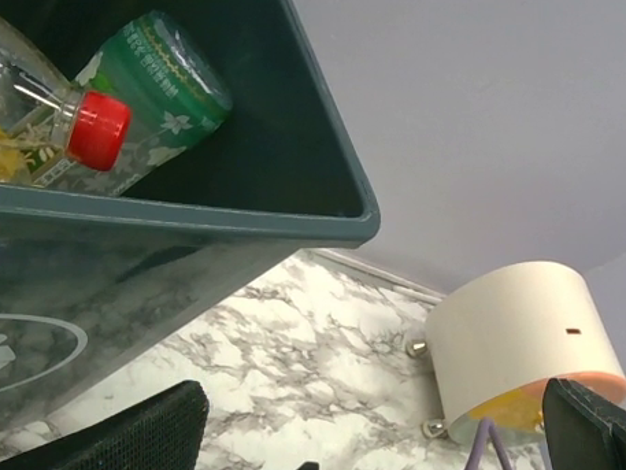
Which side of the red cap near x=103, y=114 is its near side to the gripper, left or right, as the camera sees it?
right

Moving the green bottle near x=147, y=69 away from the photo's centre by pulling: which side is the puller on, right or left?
left

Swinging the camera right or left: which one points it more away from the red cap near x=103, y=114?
right

